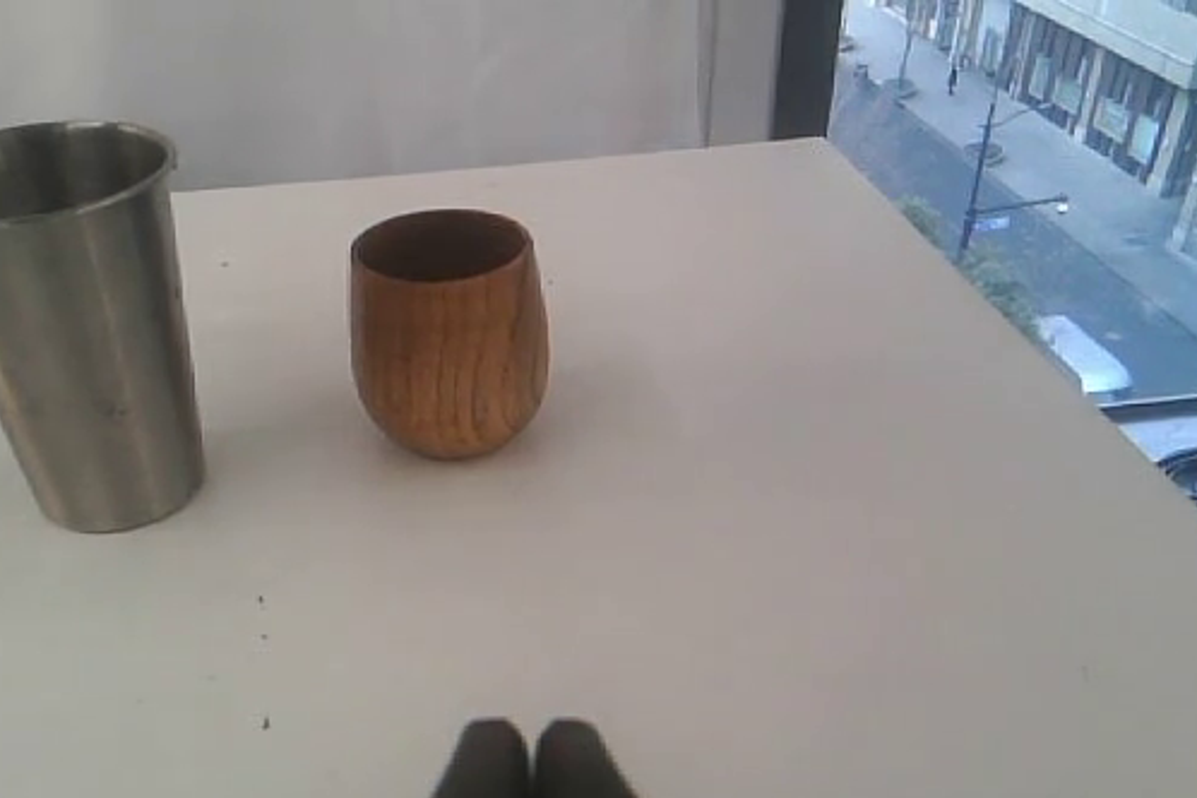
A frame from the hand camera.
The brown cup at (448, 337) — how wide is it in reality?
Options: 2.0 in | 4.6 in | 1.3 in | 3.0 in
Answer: 3.0 in
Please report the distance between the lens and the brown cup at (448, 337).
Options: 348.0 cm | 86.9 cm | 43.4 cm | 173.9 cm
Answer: 43.4 cm
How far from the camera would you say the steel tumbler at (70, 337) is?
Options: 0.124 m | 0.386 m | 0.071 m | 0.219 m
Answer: 0.386 m
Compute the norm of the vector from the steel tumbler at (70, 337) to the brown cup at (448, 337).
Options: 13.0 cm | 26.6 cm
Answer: 13.0 cm
